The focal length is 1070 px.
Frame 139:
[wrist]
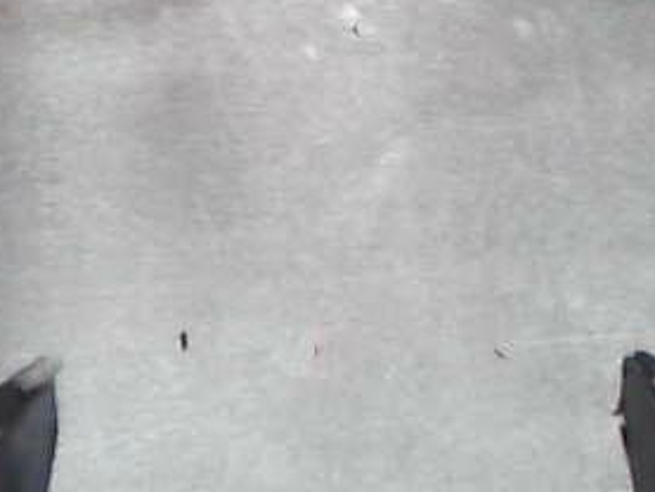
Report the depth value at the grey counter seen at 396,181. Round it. ~0.36 metres
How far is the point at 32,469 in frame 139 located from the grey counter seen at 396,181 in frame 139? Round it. ~0.25 metres
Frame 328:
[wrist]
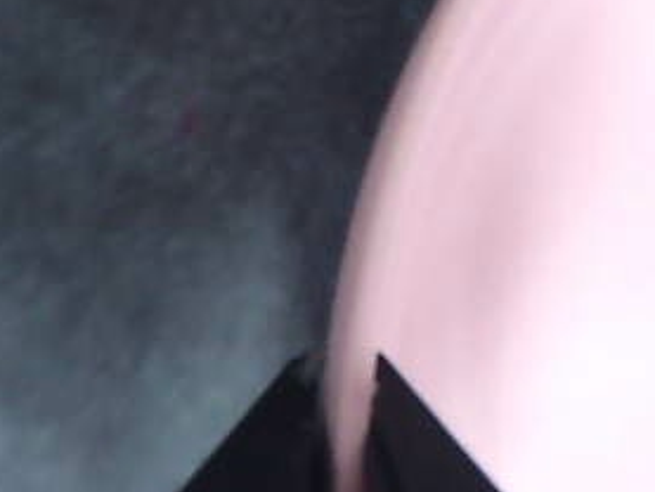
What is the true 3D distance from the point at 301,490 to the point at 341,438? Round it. ~0.01 metres
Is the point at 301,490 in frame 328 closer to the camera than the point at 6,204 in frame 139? yes
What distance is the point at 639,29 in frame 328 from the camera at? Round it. ~0.16 metres
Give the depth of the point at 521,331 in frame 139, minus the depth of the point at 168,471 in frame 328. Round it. 0.21 metres
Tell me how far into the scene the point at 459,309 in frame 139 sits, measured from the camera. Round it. ~0.36 metres
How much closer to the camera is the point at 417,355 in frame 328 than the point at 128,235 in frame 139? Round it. 0.17 metres
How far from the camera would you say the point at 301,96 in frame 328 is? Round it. ~0.16 metres
